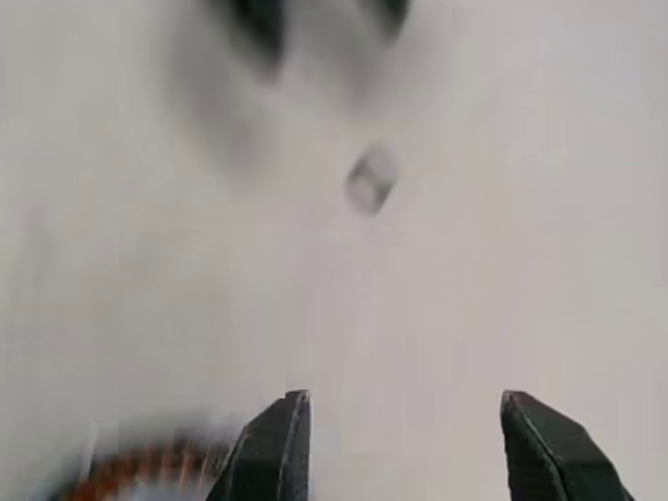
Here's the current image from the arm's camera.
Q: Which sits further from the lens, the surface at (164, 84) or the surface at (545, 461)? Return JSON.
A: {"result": "surface at (164, 84)"}
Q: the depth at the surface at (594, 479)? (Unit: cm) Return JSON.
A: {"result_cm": 7.5}
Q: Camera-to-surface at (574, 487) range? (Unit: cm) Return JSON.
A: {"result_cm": 7.4}
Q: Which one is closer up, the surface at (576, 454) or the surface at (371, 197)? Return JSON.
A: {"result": "surface at (576, 454)"}
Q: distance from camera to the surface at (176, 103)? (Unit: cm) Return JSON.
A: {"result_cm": 21.9}
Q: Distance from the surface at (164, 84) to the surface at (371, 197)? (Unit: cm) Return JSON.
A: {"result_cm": 8.2}
